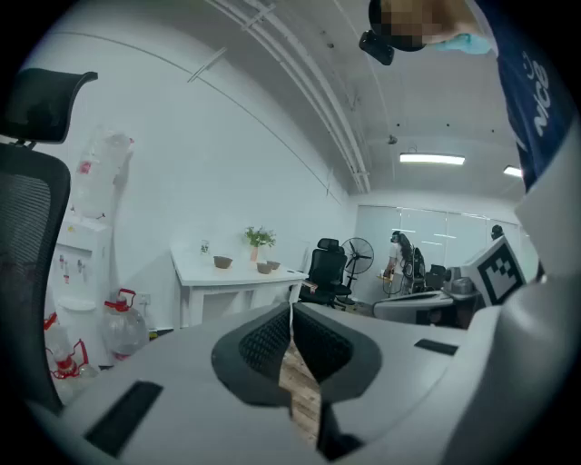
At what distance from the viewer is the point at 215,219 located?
3.424 feet

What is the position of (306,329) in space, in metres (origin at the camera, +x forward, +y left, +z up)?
(0.086, -0.012, -0.068)

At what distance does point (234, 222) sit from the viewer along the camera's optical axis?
3.874ft

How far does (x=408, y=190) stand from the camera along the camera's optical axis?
112.36 inches

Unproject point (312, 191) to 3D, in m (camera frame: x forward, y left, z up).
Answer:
(2.152, -0.370, 0.704)

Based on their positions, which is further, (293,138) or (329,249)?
(329,249)

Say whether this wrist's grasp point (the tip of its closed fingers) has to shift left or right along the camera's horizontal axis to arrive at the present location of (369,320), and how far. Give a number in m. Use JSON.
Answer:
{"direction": "right", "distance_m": 0.043}

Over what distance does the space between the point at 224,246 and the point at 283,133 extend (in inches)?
59.71

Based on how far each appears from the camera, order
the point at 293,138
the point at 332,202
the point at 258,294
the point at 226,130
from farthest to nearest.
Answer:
1. the point at 332,202
2. the point at 293,138
3. the point at 258,294
4. the point at 226,130

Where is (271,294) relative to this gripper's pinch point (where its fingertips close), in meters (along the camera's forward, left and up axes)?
(1.544, 0.238, -0.717)

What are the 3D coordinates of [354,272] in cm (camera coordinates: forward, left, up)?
(281.8, -143.2, -85.8)

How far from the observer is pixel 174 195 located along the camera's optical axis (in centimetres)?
77.6

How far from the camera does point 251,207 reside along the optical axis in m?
1.297

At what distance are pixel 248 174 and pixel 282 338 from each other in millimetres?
1370

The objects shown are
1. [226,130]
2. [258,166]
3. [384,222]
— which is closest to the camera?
[226,130]

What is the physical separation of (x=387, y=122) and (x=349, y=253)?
2934mm

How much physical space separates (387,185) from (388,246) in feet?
5.500

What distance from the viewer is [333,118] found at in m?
1.571

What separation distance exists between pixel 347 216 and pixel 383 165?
6.264 feet

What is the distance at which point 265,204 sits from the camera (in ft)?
4.724

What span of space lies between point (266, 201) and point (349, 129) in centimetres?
167.1

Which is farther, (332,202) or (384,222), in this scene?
(384,222)

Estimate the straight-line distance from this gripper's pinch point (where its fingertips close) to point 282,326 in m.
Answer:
0.028

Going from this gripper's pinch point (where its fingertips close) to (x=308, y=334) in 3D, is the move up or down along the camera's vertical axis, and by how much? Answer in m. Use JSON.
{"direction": "down", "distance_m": 0.017}

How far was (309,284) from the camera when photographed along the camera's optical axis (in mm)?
1855

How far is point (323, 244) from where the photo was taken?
2.096m
